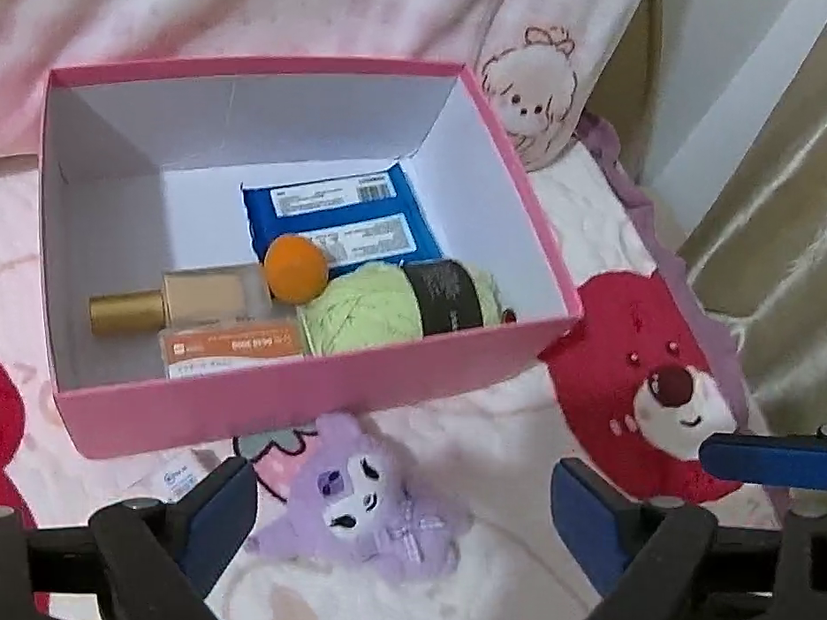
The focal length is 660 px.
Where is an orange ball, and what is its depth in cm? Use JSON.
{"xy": [296, 267], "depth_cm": 40.0}
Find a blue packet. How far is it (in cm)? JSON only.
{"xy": [338, 214], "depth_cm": 46.2}
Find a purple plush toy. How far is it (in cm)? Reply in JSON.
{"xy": [360, 510], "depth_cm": 34.8}
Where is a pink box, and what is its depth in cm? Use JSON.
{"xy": [303, 395], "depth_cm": 34.6}
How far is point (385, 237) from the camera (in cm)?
46.7
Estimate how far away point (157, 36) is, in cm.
37.0
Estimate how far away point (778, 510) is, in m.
0.467
